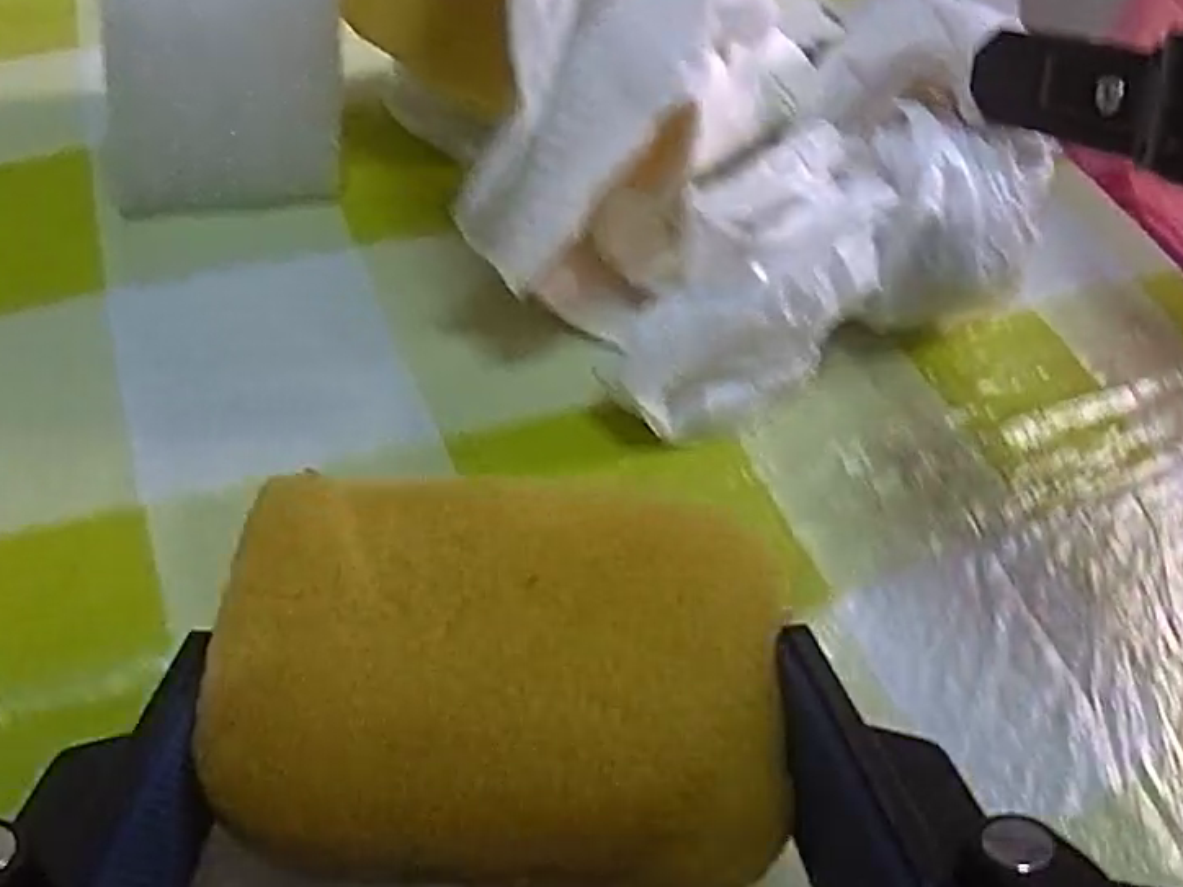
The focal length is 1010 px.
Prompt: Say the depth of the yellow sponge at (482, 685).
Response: approximately 4.1 inches

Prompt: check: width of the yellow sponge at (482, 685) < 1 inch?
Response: no

